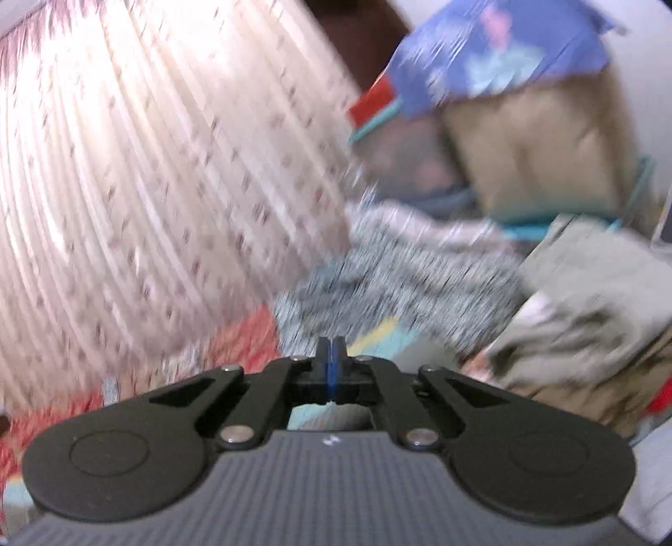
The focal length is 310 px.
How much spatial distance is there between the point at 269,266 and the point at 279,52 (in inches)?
38.89

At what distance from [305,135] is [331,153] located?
13.6 centimetres

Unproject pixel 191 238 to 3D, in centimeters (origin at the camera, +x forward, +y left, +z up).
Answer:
(118.3, 58.9, 11.1)

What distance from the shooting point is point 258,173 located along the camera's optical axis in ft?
4.016

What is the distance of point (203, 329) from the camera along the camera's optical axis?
120.9 cm

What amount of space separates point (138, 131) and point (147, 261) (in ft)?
1.882

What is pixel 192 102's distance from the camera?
43.93 inches

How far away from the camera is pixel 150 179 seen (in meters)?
1.109

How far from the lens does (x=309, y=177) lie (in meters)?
1.268

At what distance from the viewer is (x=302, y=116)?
1238mm

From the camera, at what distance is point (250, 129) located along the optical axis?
3.926 ft

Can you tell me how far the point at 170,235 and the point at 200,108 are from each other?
0.560 metres

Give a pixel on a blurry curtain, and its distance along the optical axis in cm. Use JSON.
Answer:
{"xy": [147, 167], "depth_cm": 109.8}

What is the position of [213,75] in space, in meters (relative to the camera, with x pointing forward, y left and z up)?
(1.121, 0.538, 0.840)

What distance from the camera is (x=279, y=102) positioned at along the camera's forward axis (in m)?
1.211
